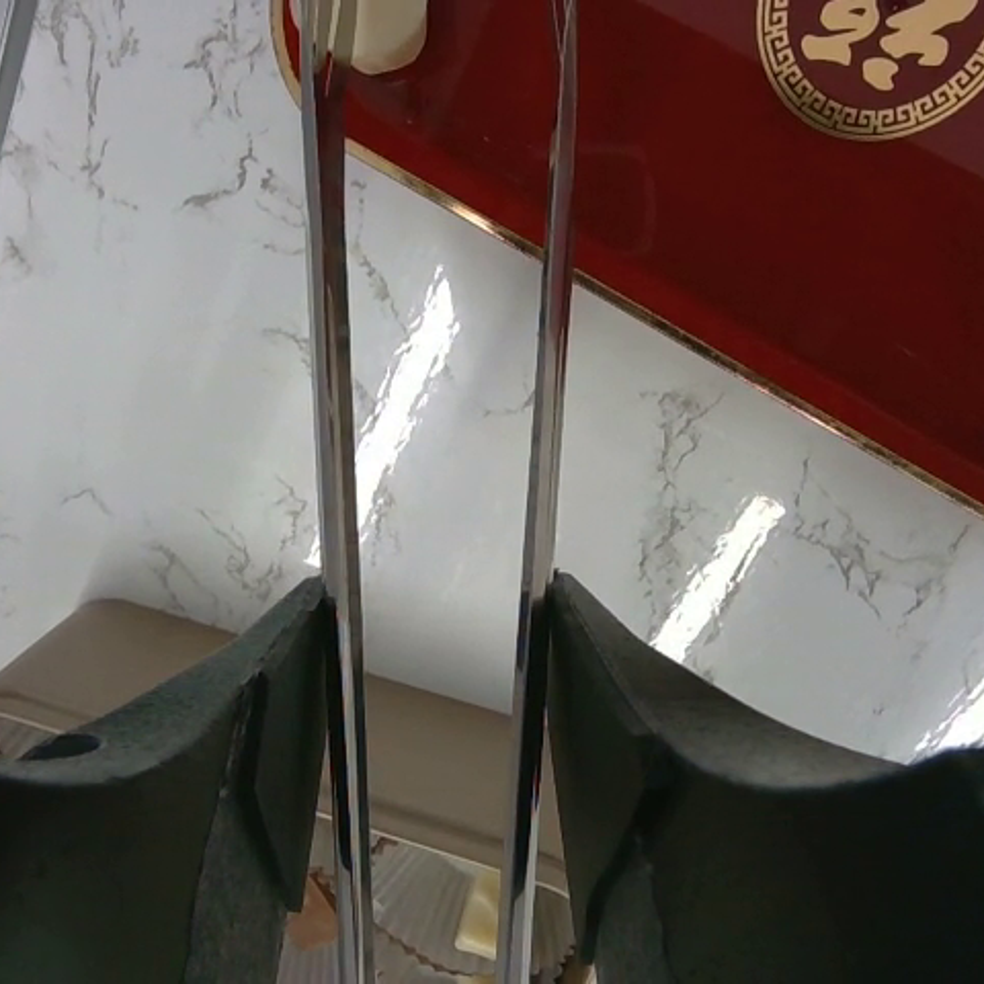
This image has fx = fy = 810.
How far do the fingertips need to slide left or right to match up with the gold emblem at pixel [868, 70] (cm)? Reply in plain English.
The left-right offset of the gold emblem at pixel [868, 70] with respect to the end effector is 9.6 cm right.

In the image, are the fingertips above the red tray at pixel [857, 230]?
No.

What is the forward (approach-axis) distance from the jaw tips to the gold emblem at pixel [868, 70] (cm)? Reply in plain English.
Counting only the direction the gripper points, the gold emblem at pixel [868, 70] is ahead of the jaw tips by 10.3 cm.

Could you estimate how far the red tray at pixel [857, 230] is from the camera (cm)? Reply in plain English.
By my estimate, the red tray at pixel [857, 230] is 18.6 cm from the camera.

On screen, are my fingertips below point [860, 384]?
Yes.

